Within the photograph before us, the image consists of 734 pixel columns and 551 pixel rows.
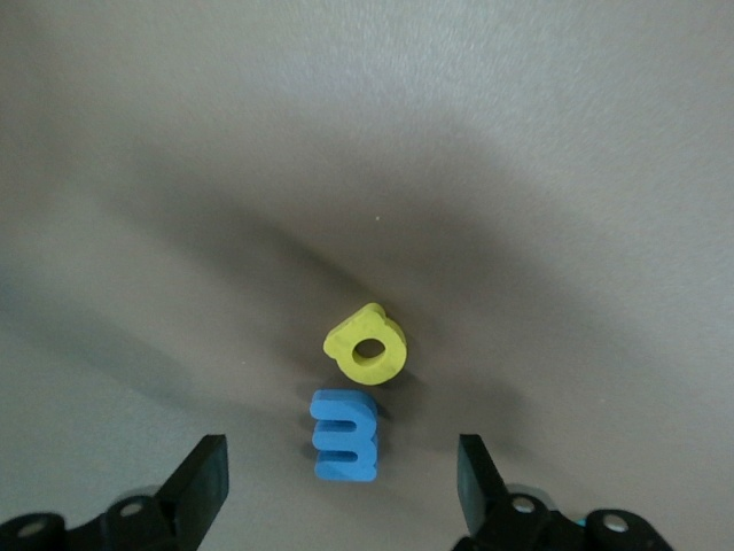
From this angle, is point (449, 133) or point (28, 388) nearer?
point (449, 133)

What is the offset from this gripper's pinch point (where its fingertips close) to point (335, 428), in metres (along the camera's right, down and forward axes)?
(-0.003, -0.006, 0.003)

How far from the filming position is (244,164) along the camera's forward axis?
141mm

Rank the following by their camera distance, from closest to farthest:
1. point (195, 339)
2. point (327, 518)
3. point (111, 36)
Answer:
point (111, 36) < point (195, 339) < point (327, 518)

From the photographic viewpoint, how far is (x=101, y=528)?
10.2 centimetres

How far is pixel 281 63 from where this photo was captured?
131 mm

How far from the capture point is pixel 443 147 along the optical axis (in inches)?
5.32

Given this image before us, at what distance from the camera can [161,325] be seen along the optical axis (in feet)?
0.53

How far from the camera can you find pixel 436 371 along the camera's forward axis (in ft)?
0.53

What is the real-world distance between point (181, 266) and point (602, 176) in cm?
14.0

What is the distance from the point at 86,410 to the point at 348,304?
0.12 m

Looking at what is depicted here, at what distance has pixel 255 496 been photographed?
0.19 metres

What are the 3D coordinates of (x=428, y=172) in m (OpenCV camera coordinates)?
(0.018, -0.033, 0.138)

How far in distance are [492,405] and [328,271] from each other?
0.08 metres

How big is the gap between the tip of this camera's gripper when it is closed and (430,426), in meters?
0.03

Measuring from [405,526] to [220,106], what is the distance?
0.575 feet

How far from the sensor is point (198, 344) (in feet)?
0.54

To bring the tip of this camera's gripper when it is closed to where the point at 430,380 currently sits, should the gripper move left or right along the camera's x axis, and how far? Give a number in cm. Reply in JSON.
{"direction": "right", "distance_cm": 3.2}

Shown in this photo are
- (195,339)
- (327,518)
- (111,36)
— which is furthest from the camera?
(327,518)

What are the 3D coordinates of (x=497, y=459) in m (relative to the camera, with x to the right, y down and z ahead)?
(0.049, 0.069, 0.171)

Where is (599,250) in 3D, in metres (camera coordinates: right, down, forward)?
(0.073, -0.010, 0.142)

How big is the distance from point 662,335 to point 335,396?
0.12 meters

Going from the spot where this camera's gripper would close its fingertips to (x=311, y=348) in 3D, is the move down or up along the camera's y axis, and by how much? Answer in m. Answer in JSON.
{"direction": "up", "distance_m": 0.038}

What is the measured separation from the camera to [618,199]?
136 millimetres

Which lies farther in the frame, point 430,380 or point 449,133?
point 430,380

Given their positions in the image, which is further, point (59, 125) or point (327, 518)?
point (327, 518)

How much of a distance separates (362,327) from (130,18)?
0.383ft
